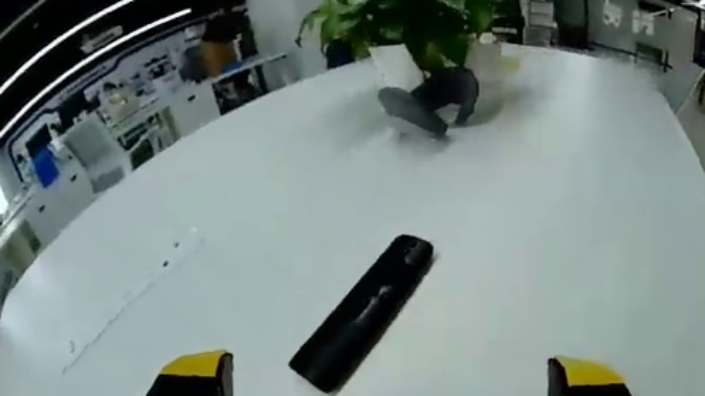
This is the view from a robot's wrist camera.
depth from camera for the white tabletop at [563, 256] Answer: 9.5 in, roughly.
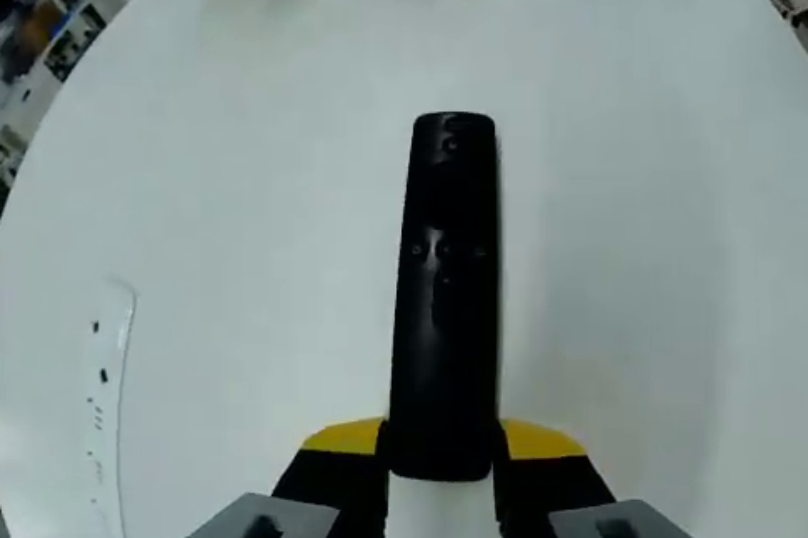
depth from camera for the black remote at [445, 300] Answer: 4.6 in, roughly.
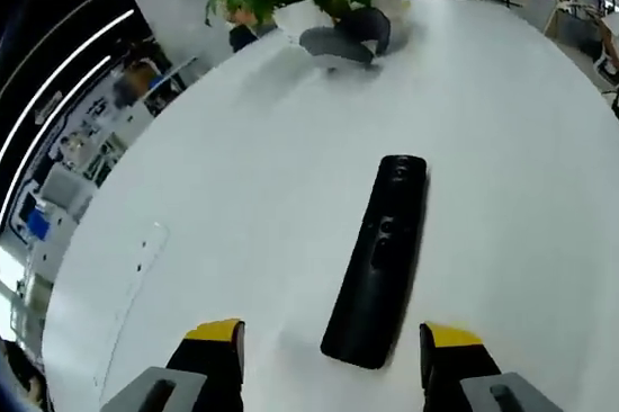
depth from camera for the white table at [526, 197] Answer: 5.8 in, roughly.
